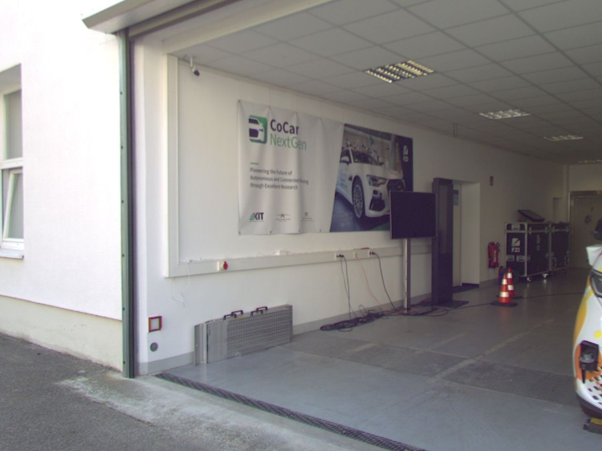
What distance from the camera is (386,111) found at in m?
8.06

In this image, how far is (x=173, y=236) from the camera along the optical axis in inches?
212

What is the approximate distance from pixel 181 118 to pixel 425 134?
518 cm

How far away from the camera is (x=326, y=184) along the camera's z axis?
23.9ft

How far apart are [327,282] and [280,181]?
5.21ft

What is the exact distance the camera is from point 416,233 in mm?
8585

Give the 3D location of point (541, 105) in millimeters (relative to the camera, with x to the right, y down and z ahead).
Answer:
(3309, -1604, 7588)

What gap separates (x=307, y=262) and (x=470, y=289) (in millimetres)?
5709

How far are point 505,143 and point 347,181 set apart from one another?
501 centimetres

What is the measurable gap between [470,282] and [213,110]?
24.7 feet

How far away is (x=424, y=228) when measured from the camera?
28.6 ft

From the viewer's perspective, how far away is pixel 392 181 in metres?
8.63

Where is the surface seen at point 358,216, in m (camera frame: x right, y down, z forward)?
(0.83, -0.12, 7.89)

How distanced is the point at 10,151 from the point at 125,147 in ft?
13.7

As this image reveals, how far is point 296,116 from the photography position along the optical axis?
6855 mm

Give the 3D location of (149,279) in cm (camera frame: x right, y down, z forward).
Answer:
(-143, 50, 524)

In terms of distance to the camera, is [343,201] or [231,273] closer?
[231,273]

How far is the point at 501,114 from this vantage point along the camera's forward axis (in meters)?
8.11

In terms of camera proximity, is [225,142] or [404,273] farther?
[404,273]

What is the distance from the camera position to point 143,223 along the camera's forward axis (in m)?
5.23

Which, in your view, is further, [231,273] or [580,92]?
[580,92]

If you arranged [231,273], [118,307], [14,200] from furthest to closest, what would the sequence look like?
[14,200], [231,273], [118,307]

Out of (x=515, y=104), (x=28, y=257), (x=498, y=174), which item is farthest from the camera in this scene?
(x=498, y=174)
